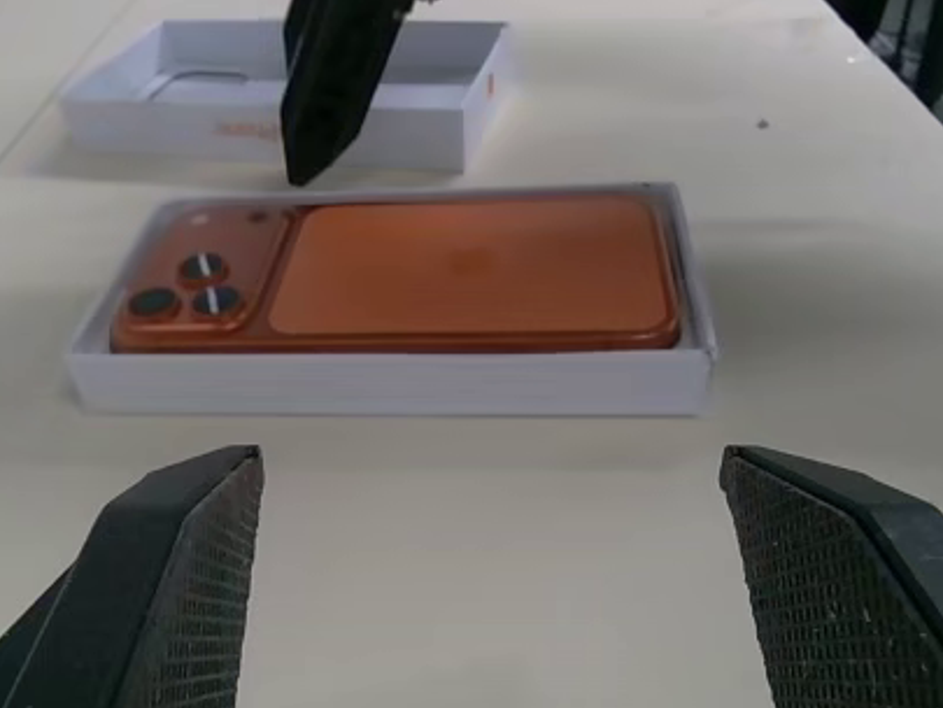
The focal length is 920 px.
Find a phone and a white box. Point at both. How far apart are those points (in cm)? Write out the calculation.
Phone: pixel (559, 273), depth ~ 25.5 cm
White box: pixel (664, 380), depth ~ 23.3 cm
Difference in the image plane ~ 3.8 cm
Depth difference = 25.5 - 23.3 = 2.2 cm
Total distance = sqrt(difference in the image plane**2 + depth difference**2) = sqrt(3.8**2 + 2.2**2) = 4.4 cm
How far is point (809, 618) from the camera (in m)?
0.08
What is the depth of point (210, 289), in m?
0.26
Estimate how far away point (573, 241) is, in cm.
26.7
